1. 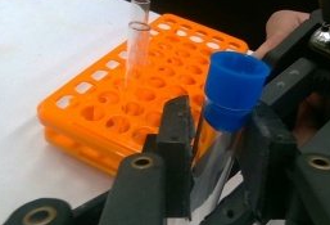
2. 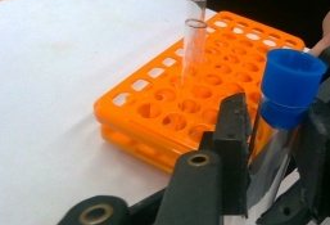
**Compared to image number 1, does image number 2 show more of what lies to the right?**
No.

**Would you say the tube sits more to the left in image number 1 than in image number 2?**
Yes.

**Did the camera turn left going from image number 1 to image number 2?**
Yes.

